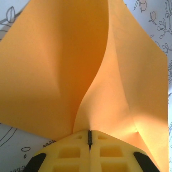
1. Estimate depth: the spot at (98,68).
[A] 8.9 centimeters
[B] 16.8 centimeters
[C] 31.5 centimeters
A
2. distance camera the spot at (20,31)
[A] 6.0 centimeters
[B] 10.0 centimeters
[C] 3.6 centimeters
A
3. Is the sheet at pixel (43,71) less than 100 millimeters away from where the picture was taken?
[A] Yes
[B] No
A
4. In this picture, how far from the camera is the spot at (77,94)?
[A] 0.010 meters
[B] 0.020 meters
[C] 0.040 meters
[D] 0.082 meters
D
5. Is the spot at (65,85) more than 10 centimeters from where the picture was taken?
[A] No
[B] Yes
A
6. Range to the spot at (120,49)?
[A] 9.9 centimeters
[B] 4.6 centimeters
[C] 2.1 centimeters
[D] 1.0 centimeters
A
